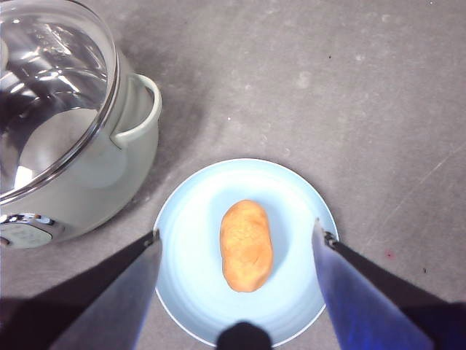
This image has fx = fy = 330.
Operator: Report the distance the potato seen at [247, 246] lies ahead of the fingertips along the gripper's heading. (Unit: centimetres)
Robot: ~14.9cm
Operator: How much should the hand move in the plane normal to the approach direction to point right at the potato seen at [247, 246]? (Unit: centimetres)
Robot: 0.8cm right, then 10.3cm down
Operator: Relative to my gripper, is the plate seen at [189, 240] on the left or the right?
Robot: left
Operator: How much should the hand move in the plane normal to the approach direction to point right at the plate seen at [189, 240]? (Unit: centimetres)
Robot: 5.4cm left, then 13.1cm down
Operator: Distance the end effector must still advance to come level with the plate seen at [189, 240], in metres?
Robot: ~0.201m
